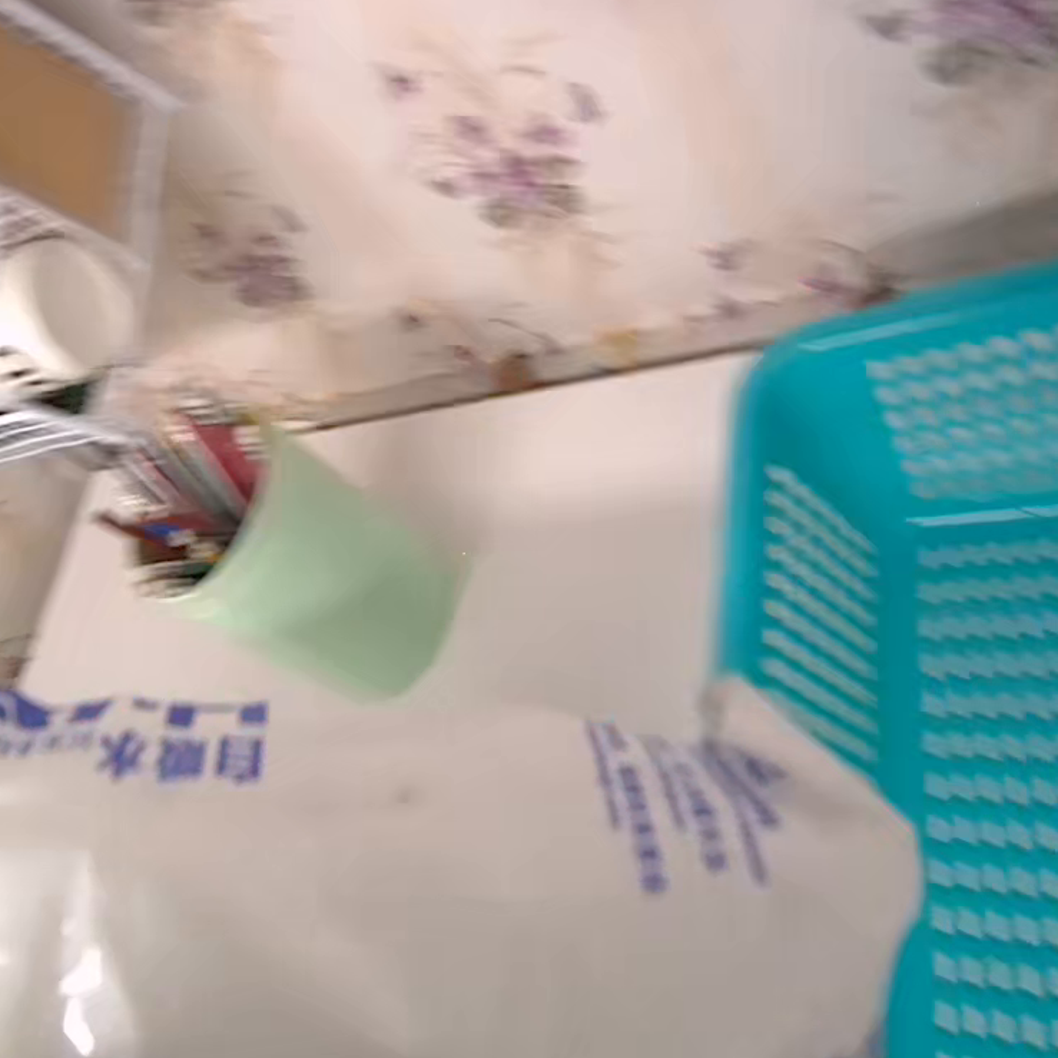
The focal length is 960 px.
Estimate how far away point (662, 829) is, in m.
0.066
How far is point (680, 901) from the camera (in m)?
0.064
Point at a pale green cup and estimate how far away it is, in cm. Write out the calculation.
Position in the image: (327, 587)
Edge pixels: (281, 663), (373, 500)
Size in pixels = √((373 - 281)² + (663 - 500)²) = 187 px
True size ≈ 9.4 cm
Depth = focal length · true size / size in pixels = 960 · 9.4 / 187 = 48.3 cm
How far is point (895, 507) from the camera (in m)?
0.421
